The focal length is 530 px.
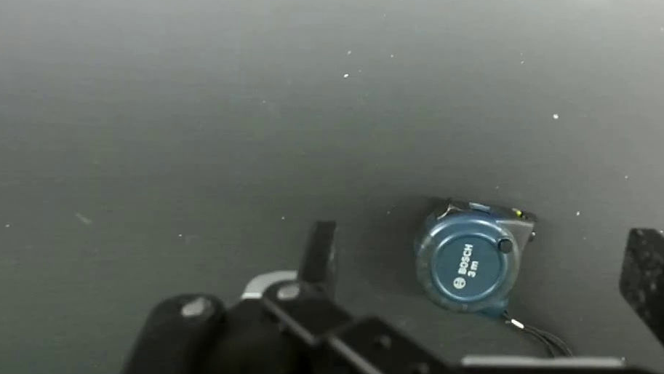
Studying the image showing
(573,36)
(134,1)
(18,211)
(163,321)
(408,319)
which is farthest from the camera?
(18,211)

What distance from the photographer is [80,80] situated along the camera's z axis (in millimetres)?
335

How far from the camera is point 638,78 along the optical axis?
27.9 cm

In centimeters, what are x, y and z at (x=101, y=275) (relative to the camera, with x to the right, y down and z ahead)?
(-15.1, 5.8, 37.0)

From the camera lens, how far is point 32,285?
38.0 centimetres

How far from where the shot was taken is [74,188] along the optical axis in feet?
1.17

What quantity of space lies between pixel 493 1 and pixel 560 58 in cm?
4.8

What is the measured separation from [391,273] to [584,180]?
0.13m

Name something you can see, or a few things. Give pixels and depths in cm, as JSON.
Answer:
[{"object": "roundish blue measuring tape", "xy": [468, 268], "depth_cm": 29.0}]

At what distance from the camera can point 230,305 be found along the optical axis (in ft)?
1.19

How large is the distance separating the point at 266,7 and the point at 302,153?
85 mm

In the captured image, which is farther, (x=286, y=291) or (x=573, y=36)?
(x=573, y=36)

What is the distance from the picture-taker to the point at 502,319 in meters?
0.33

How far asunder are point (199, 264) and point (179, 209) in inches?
1.51

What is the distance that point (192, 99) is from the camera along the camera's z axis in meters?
0.33

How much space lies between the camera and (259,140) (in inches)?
12.88

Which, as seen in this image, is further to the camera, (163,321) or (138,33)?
(138,33)

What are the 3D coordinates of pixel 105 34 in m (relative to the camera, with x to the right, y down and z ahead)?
(-0.131, -0.089, 0.325)
